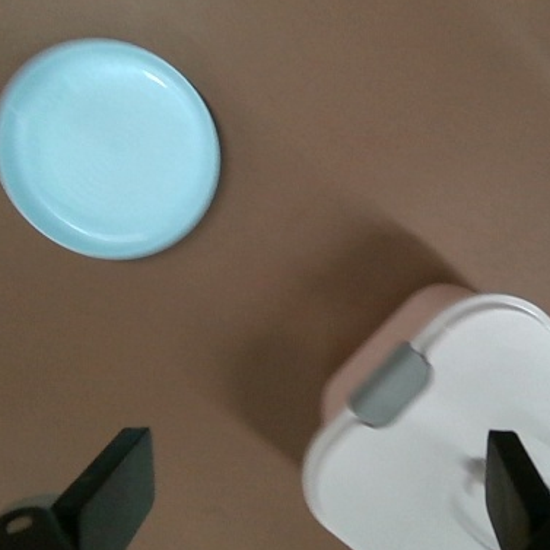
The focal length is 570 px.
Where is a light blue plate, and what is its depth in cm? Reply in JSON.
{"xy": [108, 149], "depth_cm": 49.8}
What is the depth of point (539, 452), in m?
0.445
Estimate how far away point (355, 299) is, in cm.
56.2
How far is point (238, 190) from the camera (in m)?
0.526
